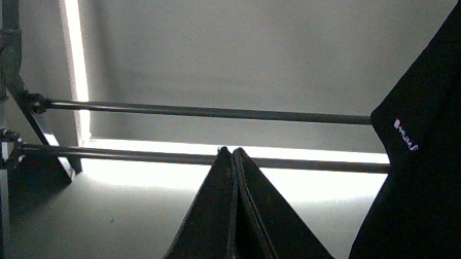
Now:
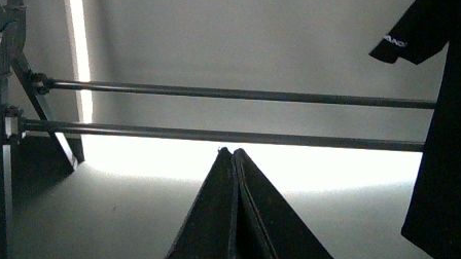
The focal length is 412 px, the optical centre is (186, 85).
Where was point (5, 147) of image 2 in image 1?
[2, 171]
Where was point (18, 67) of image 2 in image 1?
[13, 88]
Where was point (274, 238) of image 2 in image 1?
on the gripper
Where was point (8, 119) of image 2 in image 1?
[5, 144]
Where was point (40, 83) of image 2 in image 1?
[37, 103]
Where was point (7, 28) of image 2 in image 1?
[3, 53]
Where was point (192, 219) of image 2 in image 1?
on the gripper
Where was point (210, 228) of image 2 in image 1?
on the gripper
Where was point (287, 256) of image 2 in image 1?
on the gripper
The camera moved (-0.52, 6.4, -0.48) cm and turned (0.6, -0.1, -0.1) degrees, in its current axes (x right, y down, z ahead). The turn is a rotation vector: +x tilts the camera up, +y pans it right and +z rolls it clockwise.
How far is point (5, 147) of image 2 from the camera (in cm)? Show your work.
Match in image 1: (2, 171)
Lens distortion: small
With the camera's turn undone = (2, 171) rotated by (-0.6, 0.1, 0.1) degrees = (2, 175)
Parallax in y = 175 - 147 = 28 px
Pixels from centre = 175 - 85 = 90 px
Depth = (focal length * move down - pixels from centre * move ahead) / parallax = (412 * 6.4 - 90 * (-0.48)) / 28 = (2636.8 - (-43.2)) / 28 = 2680 / 28 = 95.7 cm
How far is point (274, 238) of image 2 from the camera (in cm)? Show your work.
Match in image 1: it moves with the camera, so can't triangulate
Estimated depth ≈ 6.9 cm
